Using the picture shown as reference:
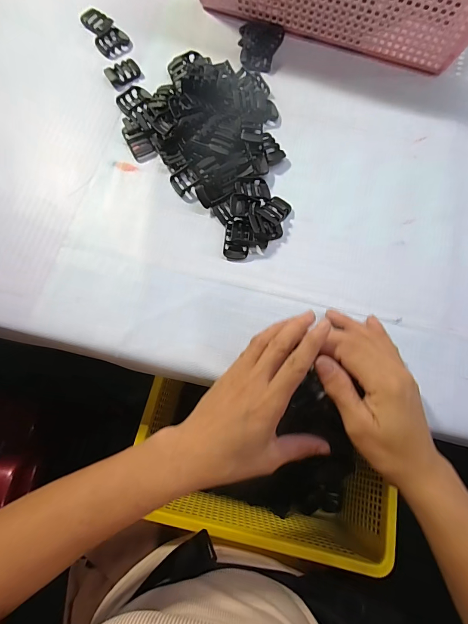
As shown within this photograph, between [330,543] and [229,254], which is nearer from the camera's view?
[229,254]

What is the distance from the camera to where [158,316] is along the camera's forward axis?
1.012ft

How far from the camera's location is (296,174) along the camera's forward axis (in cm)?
35.0

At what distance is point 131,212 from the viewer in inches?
13.23

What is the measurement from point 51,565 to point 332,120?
1.647 ft

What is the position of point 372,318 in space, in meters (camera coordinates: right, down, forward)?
(0.128, 0.006, 0.296)

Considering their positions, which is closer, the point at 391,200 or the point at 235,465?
the point at 235,465

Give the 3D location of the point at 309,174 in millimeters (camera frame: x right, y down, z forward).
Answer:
(84, -151, 351)

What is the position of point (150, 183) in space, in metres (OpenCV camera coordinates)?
(-0.090, -0.138, 0.343)

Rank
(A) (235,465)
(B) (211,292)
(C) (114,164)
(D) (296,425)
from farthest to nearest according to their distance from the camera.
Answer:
(D) (296,425)
(C) (114,164)
(B) (211,292)
(A) (235,465)

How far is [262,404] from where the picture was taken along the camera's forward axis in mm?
237

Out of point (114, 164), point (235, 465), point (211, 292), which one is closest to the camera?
point (235, 465)

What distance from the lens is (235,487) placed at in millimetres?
429

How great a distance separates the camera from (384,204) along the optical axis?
13.27 inches

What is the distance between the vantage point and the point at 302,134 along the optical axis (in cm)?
36.4

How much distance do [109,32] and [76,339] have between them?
1.272ft

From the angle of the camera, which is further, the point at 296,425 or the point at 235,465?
the point at 296,425

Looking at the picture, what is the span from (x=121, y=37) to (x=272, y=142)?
24.2 centimetres

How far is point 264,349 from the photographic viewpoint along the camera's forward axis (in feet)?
0.861

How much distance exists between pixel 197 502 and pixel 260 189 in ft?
1.216

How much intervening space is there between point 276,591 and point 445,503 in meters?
0.183

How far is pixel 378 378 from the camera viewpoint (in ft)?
0.776

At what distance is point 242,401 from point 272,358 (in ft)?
0.136
